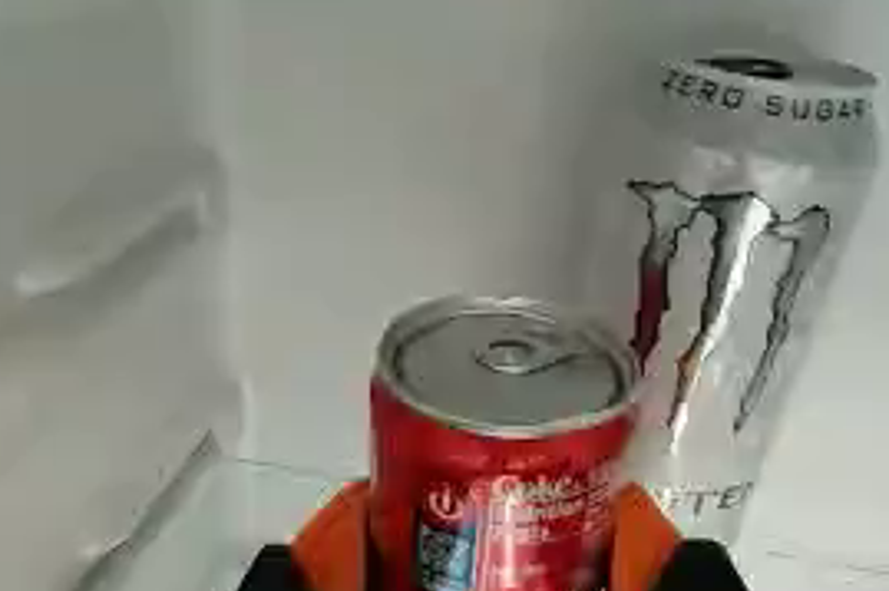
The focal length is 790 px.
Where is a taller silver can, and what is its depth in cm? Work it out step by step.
Position in the image: (745, 272)
Endpoints: (634, 258), (821, 316)
Apparent span = √((821 − 634)² + (316 − 258)²) = 196 px
Actual span ≈ 5.0 cm
Distance from the camera = focal length × actual span ÷ apparent span = 790 × 5.0 ÷ 196 = 20.2 cm
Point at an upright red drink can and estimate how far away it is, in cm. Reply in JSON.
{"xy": [507, 516], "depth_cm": 14.2}
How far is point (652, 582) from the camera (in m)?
0.151
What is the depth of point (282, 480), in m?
0.313
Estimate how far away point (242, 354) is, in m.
0.293
